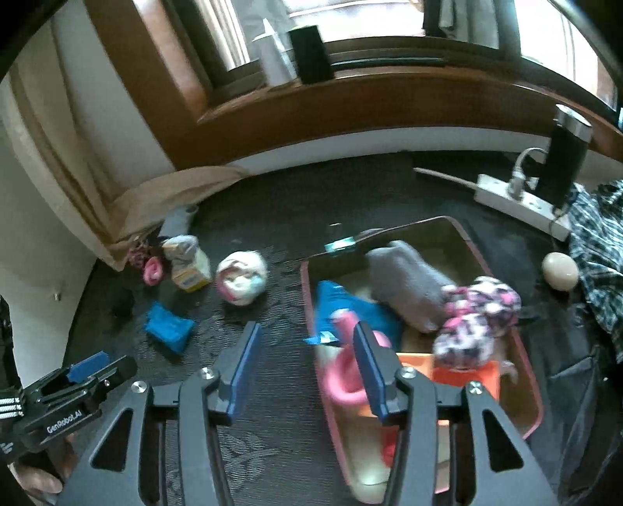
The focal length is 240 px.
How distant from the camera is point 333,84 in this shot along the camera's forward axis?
0.31 meters

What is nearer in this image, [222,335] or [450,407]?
[450,407]

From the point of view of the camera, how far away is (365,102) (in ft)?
1.09

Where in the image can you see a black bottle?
(564, 156)

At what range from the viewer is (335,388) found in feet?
0.53

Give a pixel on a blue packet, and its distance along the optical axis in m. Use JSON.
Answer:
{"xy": [373, 316], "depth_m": 0.206}

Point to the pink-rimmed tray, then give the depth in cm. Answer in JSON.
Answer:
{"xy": [467, 241], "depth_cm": 20.7}

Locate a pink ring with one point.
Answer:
(342, 374)

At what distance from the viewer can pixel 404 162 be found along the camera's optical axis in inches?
14.25

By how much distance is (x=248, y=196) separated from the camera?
0.43m

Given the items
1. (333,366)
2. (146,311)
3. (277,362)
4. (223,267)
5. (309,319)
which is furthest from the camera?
(146,311)

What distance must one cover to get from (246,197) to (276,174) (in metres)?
0.08

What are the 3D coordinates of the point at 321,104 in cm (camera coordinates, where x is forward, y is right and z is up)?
(34.3, 2.5, 27.7)

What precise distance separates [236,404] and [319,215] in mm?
314

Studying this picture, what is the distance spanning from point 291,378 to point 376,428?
10.4 cm

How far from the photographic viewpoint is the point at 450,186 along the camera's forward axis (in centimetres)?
32.4

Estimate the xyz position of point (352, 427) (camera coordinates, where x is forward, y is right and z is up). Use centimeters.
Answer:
(19.0, 4.5, -15.6)

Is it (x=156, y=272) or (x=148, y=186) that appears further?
(x=148, y=186)

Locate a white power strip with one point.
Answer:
(521, 199)

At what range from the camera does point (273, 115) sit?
0.36 meters

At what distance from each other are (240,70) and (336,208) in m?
0.38

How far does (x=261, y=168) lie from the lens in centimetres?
45.9

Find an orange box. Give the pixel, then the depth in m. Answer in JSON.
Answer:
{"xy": [467, 374], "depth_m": 0.144}
